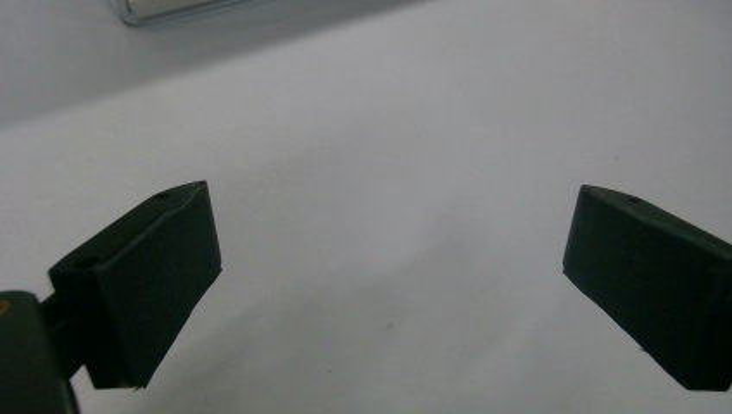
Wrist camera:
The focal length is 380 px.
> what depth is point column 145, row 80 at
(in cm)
17.7cm
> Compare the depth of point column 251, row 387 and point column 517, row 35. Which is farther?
point column 517, row 35
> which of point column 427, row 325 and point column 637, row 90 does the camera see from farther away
point column 637, row 90
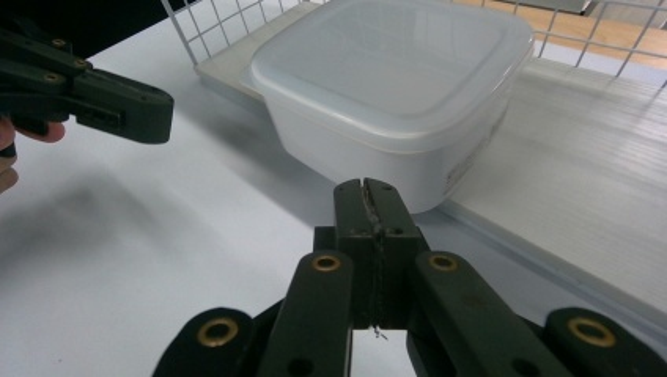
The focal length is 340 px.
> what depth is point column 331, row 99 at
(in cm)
15.2cm
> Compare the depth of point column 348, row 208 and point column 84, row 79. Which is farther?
point column 84, row 79
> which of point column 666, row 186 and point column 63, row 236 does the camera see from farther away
point column 63, row 236
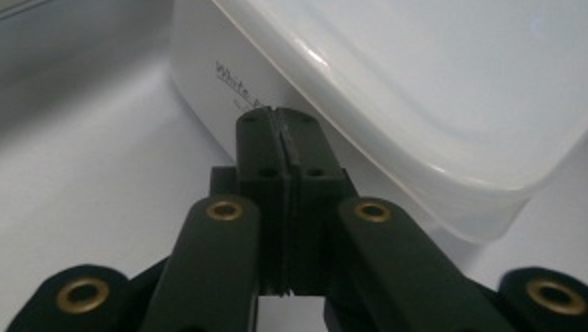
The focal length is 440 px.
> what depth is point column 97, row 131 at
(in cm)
13.4cm
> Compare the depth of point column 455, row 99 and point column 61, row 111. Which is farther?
point column 61, row 111
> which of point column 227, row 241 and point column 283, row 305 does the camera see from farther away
point column 283, row 305
